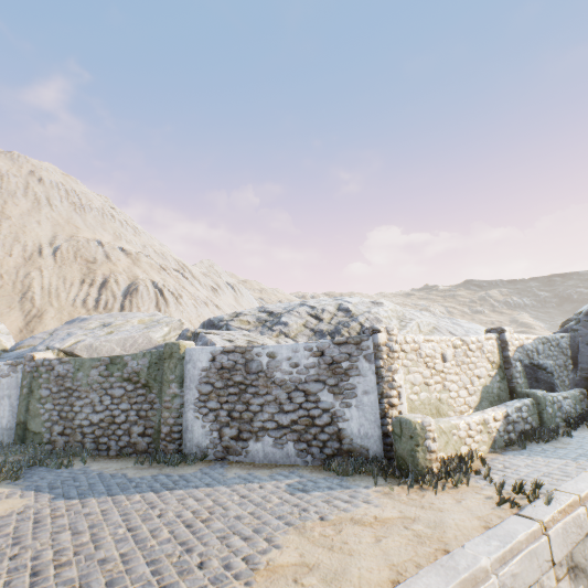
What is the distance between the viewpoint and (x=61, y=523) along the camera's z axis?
6.28 meters

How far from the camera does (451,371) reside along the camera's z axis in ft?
33.5

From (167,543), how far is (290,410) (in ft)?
13.9

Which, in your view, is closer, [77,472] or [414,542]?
[414,542]

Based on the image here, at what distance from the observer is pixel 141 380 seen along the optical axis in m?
11.0

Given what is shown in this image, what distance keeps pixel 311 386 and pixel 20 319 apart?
3820cm

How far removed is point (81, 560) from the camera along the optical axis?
16.5ft

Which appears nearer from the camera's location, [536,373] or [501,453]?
[501,453]

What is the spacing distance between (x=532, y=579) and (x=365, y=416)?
416 centimetres

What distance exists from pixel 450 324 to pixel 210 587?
69.6 feet

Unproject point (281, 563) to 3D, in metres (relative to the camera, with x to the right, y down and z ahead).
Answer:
(-0.15, 3.42, 4.71)

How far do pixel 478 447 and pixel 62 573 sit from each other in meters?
8.49

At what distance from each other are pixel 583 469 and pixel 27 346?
2246 cm

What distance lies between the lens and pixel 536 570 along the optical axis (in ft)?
15.5

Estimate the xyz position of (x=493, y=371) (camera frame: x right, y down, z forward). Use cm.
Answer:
(642, 246, 1149)

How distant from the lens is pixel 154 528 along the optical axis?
587 centimetres

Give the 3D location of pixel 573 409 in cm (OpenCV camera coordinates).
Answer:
(951, 393, 1226)

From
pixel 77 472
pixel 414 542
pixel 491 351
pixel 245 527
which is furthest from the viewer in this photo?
pixel 491 351

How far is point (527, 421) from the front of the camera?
409 inches

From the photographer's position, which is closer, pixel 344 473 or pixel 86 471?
pixel 344 473

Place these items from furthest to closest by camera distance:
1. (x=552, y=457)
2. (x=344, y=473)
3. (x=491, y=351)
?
1. (x=491, y=351)
2. (x=552, y=457)
3. (x=344, y=473)

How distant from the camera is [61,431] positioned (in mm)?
11757

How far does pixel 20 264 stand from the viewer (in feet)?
144
